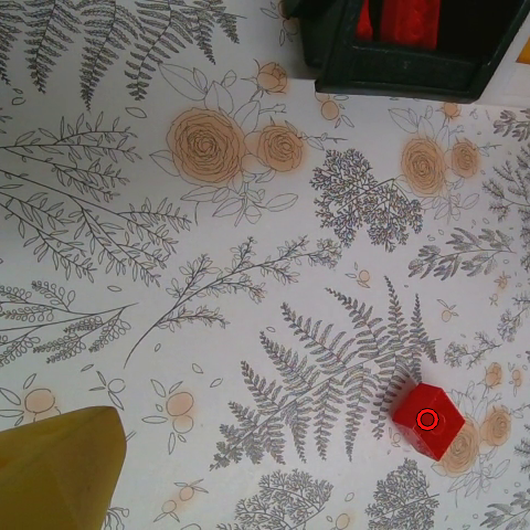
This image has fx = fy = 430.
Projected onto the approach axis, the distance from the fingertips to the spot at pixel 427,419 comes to 12.0 cm.
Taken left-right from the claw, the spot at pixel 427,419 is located 5.7 cm to the right.
